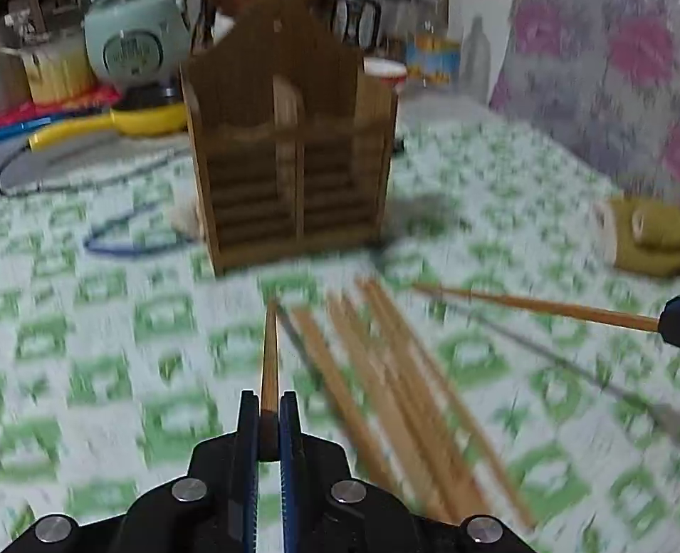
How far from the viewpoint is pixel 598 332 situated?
30.4 cm

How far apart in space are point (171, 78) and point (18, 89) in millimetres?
370

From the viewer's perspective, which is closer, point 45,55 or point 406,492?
point 406,492

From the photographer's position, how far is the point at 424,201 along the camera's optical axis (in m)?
0.438

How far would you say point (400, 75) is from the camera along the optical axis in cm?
71.2

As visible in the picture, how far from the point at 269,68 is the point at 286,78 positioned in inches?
0.62

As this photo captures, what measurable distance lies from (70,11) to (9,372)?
6.686ft

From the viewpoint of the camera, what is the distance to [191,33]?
78.0 cm

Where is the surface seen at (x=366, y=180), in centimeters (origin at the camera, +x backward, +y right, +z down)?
(-33.4, 2.1, -7.4)

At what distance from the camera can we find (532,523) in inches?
7.50

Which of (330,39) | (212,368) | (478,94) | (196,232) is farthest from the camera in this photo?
(478,94)

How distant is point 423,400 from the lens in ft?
0.820

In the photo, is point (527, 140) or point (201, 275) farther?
point (527, 140)

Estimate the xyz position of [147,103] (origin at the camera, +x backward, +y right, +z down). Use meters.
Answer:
(-0.592, -0.287, -0.272)

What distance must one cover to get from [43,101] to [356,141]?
82.2 centimetres

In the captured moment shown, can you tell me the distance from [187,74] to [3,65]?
0.774m

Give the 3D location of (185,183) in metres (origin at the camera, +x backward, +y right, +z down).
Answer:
(-0.440, -0.162, -0.101)

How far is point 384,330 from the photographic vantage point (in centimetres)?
29.4

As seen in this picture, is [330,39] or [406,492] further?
[330,39]

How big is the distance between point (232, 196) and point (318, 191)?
6.6 cm

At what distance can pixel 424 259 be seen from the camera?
36.0 centimetres

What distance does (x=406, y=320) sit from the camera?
0.306 m

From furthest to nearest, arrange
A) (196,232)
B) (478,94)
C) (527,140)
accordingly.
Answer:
(478,94) → (527,140) → (196,232)
